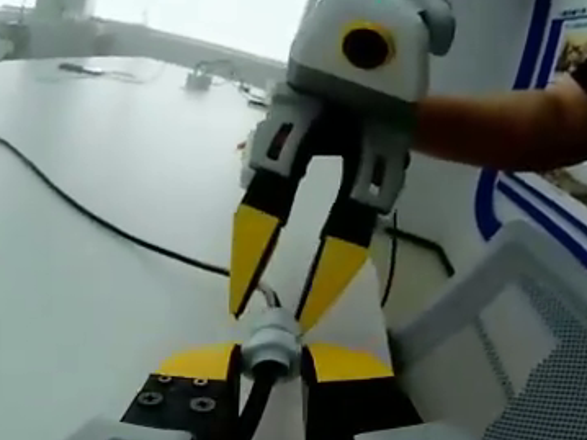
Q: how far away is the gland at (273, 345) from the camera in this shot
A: Roughly 11.6cm
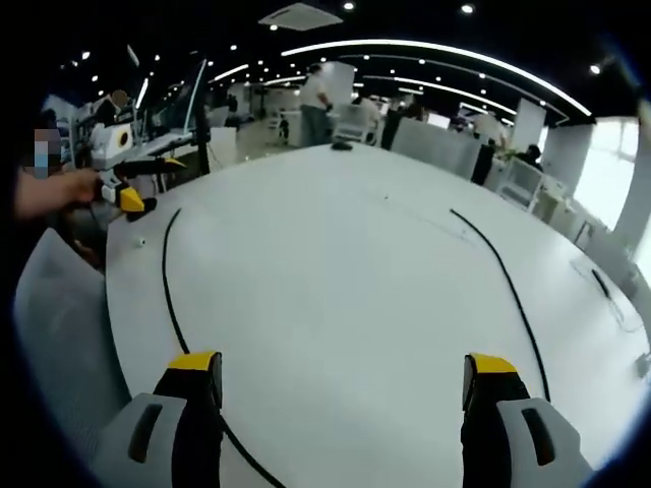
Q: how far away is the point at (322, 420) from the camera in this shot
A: Roughly 14.6cm
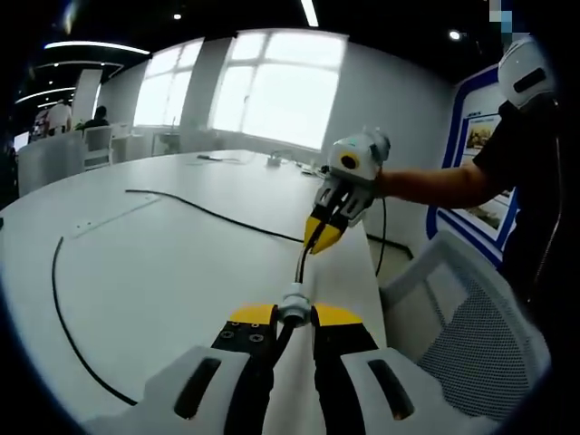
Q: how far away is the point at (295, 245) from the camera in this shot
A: Roughly 41.1cm
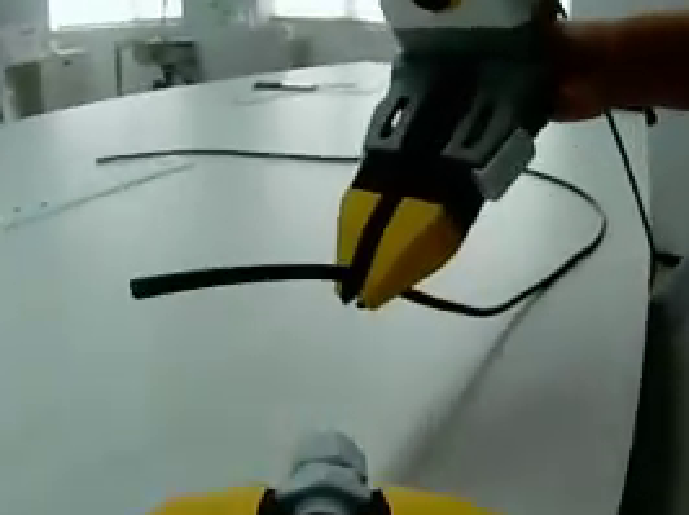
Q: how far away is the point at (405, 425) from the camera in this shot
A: Roughly 28.7cm
